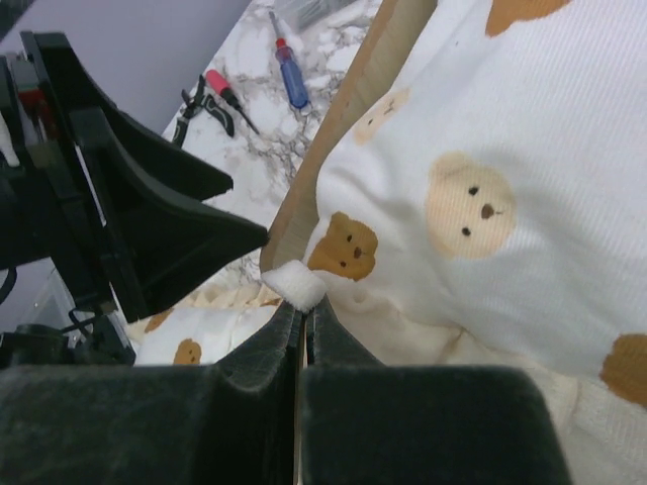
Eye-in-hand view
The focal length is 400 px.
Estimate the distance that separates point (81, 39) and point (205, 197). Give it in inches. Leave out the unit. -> 18.2
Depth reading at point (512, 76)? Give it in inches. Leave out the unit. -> 5.3
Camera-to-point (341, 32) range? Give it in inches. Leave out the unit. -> 19.2
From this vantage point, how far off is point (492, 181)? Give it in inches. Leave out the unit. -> 5.4
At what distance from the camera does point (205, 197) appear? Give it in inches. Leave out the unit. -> 10.1
